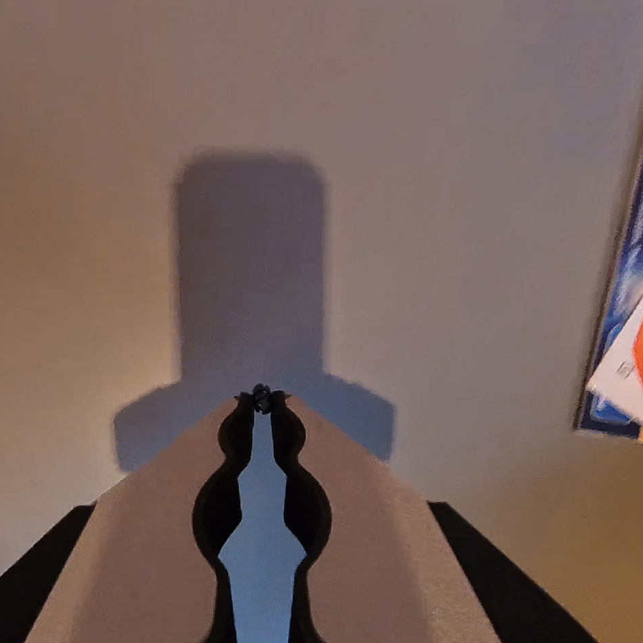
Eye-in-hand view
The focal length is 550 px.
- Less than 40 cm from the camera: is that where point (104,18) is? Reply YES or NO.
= YES
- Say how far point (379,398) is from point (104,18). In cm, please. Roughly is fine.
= 14
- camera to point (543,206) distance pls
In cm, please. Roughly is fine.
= 21
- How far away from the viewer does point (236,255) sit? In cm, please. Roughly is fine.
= 19
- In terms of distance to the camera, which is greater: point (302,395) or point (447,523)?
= point (302,395)
